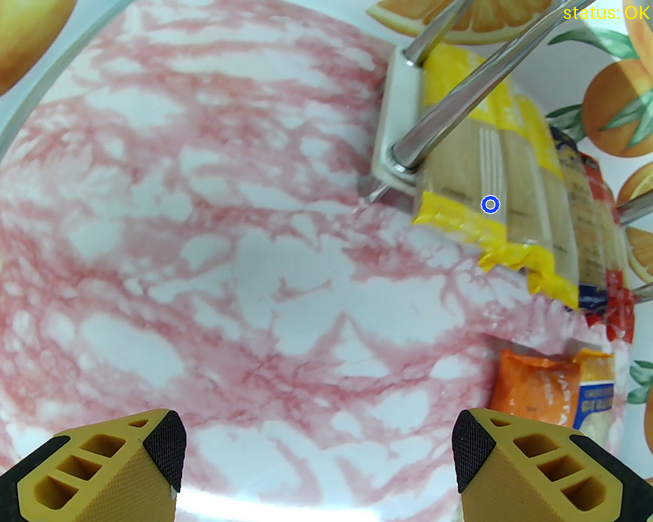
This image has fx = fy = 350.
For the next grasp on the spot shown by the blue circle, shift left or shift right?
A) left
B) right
B)
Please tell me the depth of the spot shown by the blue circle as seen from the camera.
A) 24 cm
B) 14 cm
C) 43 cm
A)
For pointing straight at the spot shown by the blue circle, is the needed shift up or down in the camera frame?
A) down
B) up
B)
